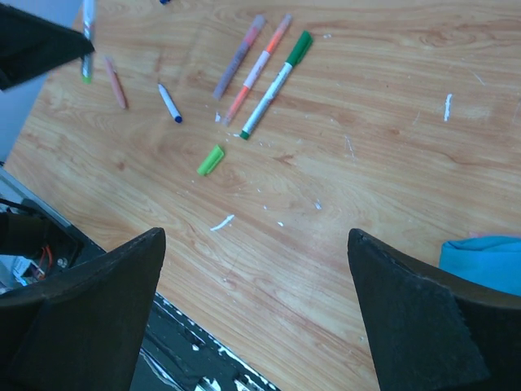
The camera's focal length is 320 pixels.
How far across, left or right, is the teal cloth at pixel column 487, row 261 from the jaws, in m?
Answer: Right by 0.159 m
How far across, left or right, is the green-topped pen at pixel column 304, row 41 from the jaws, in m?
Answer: Right by 0.059 m
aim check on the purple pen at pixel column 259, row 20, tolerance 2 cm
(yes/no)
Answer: No
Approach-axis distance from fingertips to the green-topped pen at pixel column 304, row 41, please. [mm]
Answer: About 282 mm
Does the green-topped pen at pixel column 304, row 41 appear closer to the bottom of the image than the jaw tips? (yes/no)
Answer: No
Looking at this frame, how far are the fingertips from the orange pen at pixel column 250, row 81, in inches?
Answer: About 11.0 in
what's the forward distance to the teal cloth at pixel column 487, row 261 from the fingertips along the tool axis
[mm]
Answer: About 19 mm
